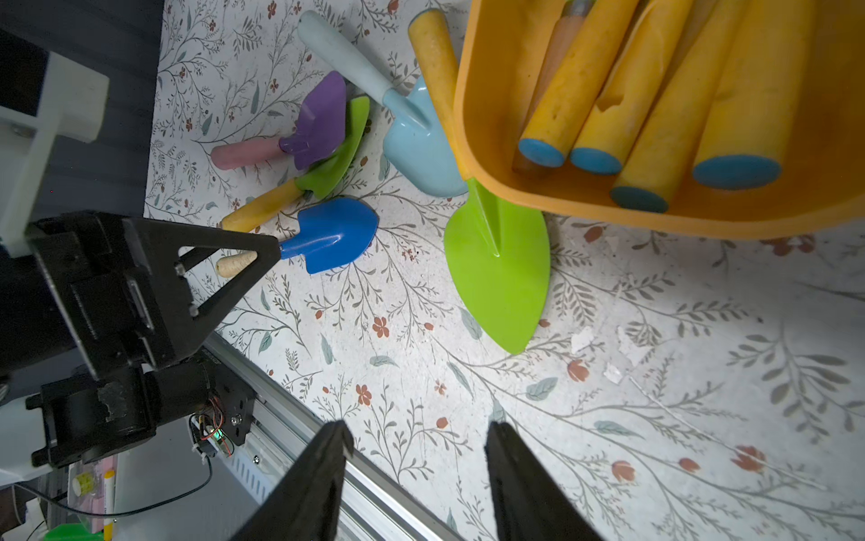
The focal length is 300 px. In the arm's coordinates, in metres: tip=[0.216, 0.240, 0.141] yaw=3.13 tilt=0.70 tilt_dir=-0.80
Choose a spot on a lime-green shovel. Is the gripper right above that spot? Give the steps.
Lime-green shovel: pixel (497, 239)
Going straight down, the gripper lands at: (516, 349)
Error right in the picture: about -0.016 m
Error up in the picture: about 0.071 m
Picture right, in the arm's axes = (cos(yaw), sin(yaw)) = (cos(3.13), sin(3.13)) = (-1.000, 0.012)
Picture up, in the arm's axes = (-sin(yaw), cos(yaw)) = (-0.012, -1.000)
Move = error right * picture right + error up * picture up = -0.016 * (-1.000, 0.012) + 0.071 * (-0.012, -1.000) = (0.015, -0.071) m
Target = tip + move = (0.216, 0.240) + (0.015, -0.071) = (0.231, 0.169) m
Length of the move = sqrt(0.015^2 + (-0.071)^2) = 0.073 m
Lined up (within 0.02 m)? 0.073 >= 0.02, so no
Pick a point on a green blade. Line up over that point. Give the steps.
Green blade: pixel (322, 177)
Going straight down, the gripper lands at: (516, 349)
Error right in the picture: about -0.183 m
Error up in the picture: about 0.132 m
Picture right, in the arm's axes = (cos(yaw), sin(yaw)) = (cos(3.13), sin(3.13)) = (-1.000, 0.012)
Picture up, in the arm's axes = (-sin(yaw), cos(yaw)) = (-0.012, -1.000)
Move = error right * picture right + error up * picture up = -0.183 * (-1.000, 0.012) + 0.132 * (-0.012, -1.000) = (0.181, -0.134) m
Target = tip + move = (0.216, 0.240) + (0.181, -0.134) = (0.397, 0.106) m
Length of the move = sqrt(0.181^2 + (-0.134)^2) = 0.225 m
Lined up already (within 0.02 m)? 0.225 >= 0.02, so no
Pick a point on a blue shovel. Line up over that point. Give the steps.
Blue shovel: pixel (338, 224)
Going straight down, the gripper lands at: (516, 349)
Error right in the picture: about -0.162 m
Error up in the picture: about 0.088 m
Picture right, in the arm's axes = (cos(yaw), sin(yaw)) = (cos(3.13), sin(3.13)) = (-1.000, 0.012)
Picture up, in the arm's axes = (-sin(yaw), cos(yaw)) = (-0.012, -1.000)
Move = error right * picture right + error up * picture up = -0.162 * (-1.000, 0.012) + 0.088 * (-0.012, -1.000) = (0.161, -0.090) m
Target = tip + move = (0.216, 0.240) + (0.161, -0.090) = (0.377, 0.150) m
Length of the move = sqrt(0.161^2 + (-0.090)^2) = 0.184 m
Lined up already (within 0.02 m)? 0.184 >= 0.02, so no
